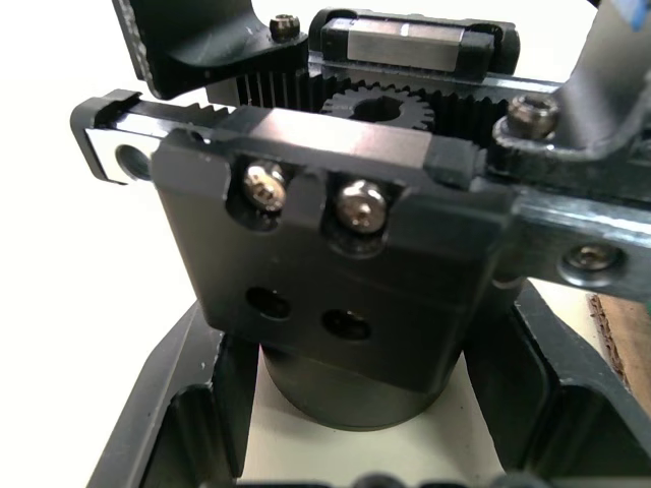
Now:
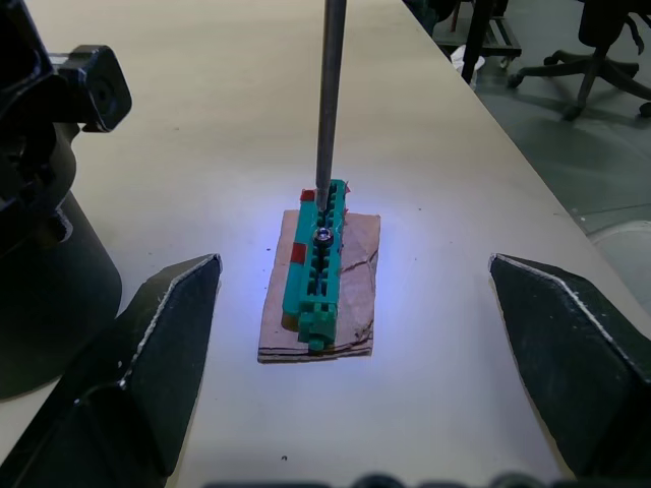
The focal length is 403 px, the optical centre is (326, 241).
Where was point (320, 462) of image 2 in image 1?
out of view
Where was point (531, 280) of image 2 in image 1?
on the gripper
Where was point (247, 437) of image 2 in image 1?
out of view
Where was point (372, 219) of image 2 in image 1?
out of view
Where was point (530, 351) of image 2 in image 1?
on the gripper
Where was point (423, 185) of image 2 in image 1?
out of view
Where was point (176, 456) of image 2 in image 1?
on the gripper
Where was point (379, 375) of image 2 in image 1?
out of view
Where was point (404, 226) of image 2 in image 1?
out of view
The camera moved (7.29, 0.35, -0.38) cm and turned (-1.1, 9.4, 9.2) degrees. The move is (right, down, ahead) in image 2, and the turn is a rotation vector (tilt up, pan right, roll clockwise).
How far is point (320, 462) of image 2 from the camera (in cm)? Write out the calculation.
In image 1: out of view, so can't triangulate
Depth by eye ≈ 7.7 cm
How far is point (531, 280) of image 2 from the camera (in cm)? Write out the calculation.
In image 1: it moves with the camera, so can't triangulate
Depth by eye ≈ 8.3 cm
